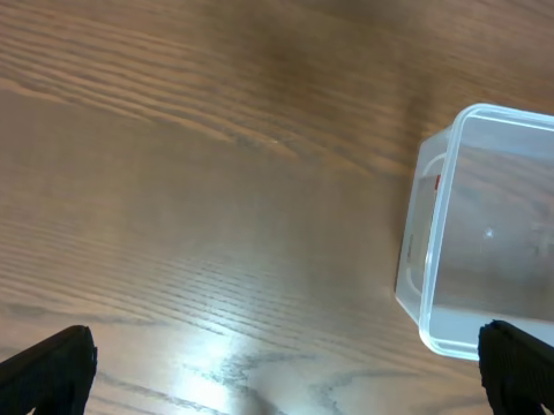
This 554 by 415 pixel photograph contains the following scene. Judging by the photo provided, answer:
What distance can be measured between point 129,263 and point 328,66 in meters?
0.264

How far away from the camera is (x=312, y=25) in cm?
35.6

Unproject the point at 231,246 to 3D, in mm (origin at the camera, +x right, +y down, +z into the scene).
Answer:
(-42, 36, 358)

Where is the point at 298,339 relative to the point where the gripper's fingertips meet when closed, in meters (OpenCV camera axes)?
(0.016, 0.093, 0.265)

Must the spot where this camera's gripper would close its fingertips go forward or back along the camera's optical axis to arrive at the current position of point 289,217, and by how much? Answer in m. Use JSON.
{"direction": "forward", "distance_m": 0.263}

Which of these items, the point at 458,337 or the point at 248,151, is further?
the point at 248,151

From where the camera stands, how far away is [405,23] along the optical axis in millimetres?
357

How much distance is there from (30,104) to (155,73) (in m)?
0.116

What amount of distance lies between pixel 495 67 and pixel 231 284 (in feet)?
1.105

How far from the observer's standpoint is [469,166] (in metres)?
0.360

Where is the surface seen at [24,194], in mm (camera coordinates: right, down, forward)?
(-230, -12, 354)

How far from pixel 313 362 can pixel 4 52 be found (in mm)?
406

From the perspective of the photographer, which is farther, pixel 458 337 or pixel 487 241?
pixel 487 241

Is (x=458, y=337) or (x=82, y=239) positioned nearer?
(x=458, y=337)

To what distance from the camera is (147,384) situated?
35.8 centimetres

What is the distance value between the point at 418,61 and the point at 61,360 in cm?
37.5

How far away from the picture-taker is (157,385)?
35.8 cm

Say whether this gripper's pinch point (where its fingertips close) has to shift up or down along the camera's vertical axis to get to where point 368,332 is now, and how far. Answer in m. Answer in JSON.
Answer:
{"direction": "down", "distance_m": 0.089}

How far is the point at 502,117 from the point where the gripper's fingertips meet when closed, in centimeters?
25.2

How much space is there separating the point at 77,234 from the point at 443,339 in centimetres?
32.9

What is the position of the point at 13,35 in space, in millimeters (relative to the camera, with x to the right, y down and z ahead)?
(-239, -157, 352)

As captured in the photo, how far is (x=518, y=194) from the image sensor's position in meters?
0.361

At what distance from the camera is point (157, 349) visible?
1.174 ft

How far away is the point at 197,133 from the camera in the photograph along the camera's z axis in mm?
356

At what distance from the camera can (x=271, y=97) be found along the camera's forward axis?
356 mm
